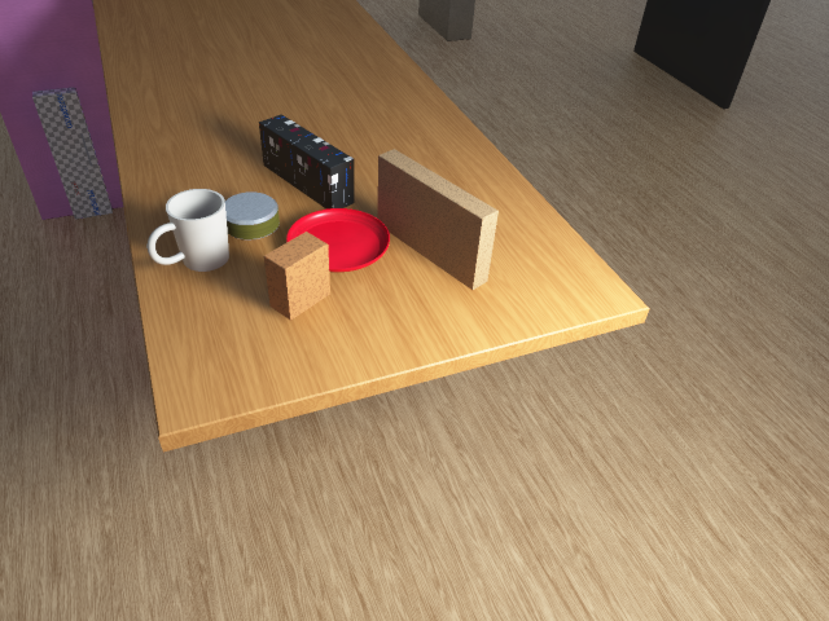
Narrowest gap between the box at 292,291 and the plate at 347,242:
1.2 cm
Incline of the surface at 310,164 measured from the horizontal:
89°
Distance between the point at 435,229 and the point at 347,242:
14.3 cm
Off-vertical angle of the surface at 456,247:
0°
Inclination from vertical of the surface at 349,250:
90°
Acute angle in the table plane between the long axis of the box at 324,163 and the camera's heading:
46°
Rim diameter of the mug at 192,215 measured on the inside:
7.0 cm
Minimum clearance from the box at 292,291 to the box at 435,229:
15.7 cm
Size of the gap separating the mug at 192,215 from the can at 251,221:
2.0 cm
